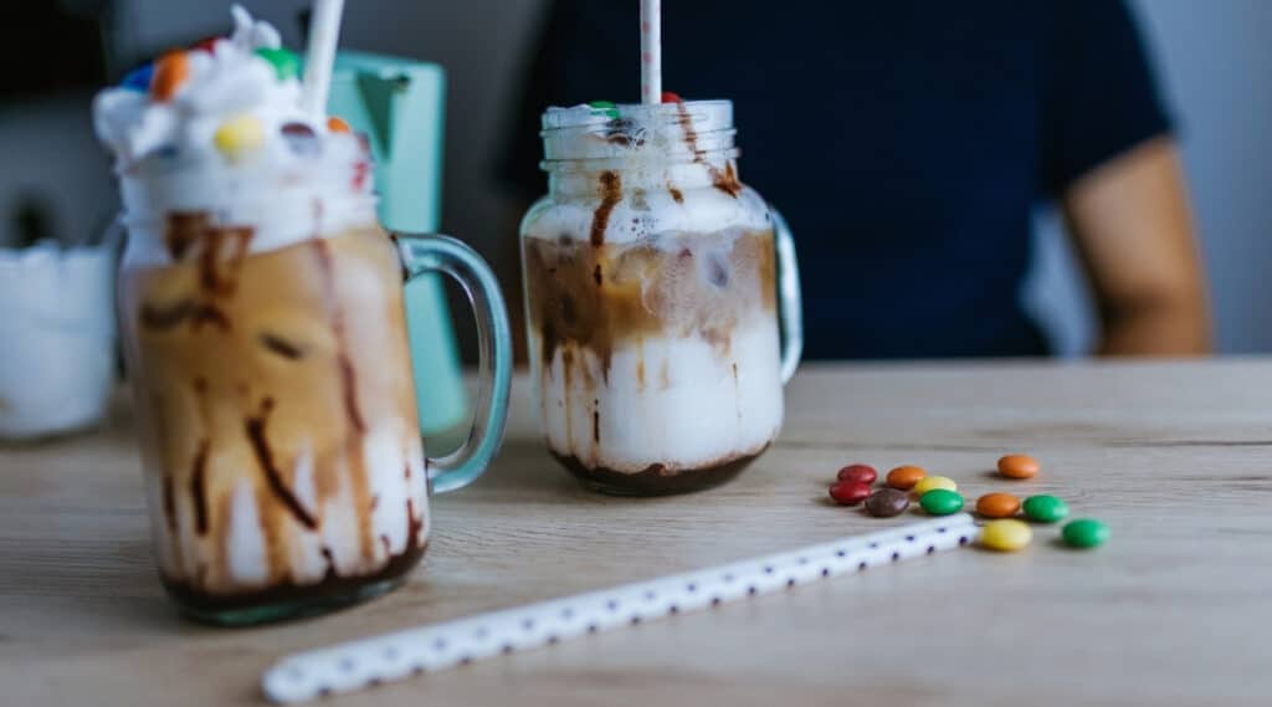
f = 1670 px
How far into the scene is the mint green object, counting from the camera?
I'd say 62.0 cm.

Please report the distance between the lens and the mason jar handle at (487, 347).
49.8 cm or so.

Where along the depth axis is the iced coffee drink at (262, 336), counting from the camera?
Estimated at 42.3 cm.

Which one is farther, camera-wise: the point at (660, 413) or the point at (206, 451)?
The point at (660, 413), by depth.

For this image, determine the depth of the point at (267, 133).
It's about 42.5 cm away.

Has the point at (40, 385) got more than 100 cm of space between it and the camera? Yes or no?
No.

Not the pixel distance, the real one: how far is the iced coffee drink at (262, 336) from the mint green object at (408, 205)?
That's roughly 20.4 cm.

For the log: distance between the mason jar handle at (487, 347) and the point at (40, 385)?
I'd say 23.6 cm.

